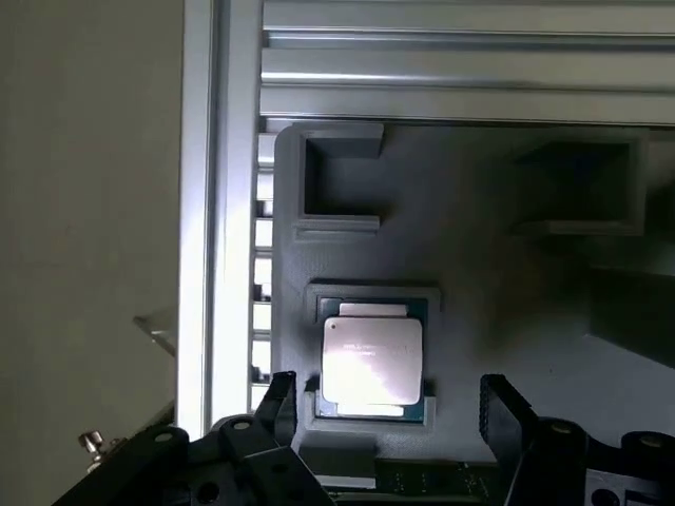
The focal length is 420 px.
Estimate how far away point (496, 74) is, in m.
0.184
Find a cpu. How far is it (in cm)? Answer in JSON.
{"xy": [370, 358], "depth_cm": 17.1}
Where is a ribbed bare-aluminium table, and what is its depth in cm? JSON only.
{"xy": [422, 64], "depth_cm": 18.6}
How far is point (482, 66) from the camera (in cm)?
18.5
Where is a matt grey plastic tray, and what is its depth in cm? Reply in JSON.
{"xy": [506, 263], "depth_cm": 18.1}
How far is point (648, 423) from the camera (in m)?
0.184
